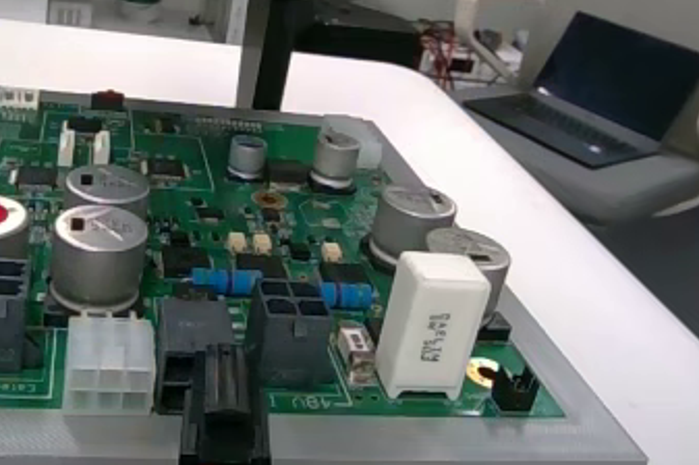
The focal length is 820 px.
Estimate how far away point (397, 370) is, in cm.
14.5
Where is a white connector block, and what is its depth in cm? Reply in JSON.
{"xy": [432, 324], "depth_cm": 14.3}
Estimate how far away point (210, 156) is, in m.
0.24
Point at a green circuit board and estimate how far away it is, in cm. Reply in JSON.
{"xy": [204, 206], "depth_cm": 21.3}
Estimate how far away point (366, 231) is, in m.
0.21
